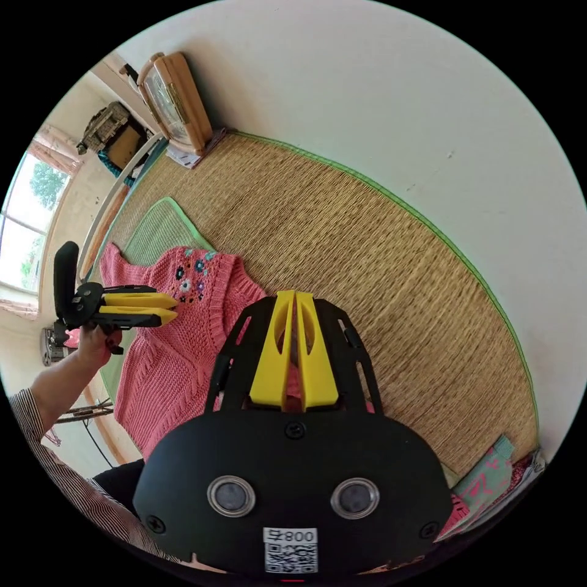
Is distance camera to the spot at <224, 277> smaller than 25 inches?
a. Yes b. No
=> a. Yes
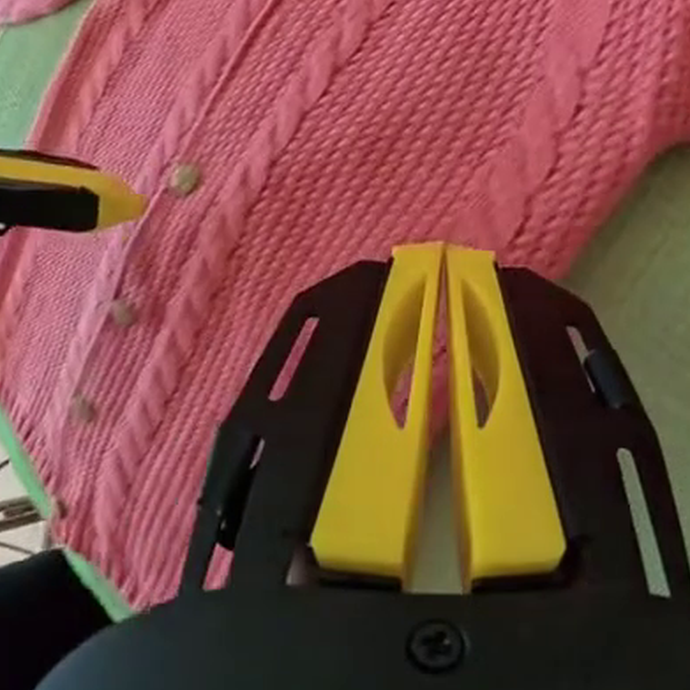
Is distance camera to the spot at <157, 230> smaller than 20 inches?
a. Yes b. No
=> a. Yes
